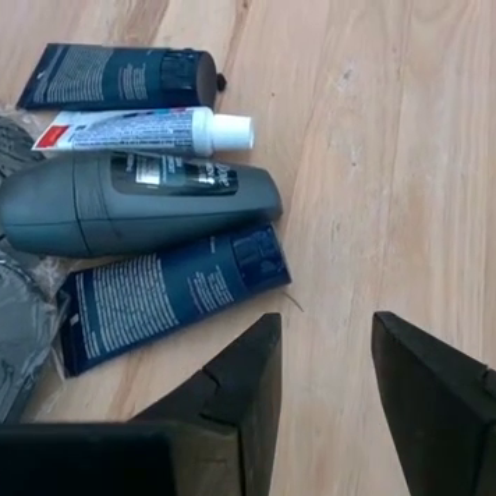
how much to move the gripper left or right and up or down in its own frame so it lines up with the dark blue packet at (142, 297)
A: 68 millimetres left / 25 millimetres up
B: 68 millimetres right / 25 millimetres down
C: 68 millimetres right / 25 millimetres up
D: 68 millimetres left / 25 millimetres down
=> D
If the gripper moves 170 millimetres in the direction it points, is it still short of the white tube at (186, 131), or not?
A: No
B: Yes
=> A
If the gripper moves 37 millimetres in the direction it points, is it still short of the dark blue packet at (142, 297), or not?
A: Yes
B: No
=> A
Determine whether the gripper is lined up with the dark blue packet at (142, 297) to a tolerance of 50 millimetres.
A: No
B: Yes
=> A
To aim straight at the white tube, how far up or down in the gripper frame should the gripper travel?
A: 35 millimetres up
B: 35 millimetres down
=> A
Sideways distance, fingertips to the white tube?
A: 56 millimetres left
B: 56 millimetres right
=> A
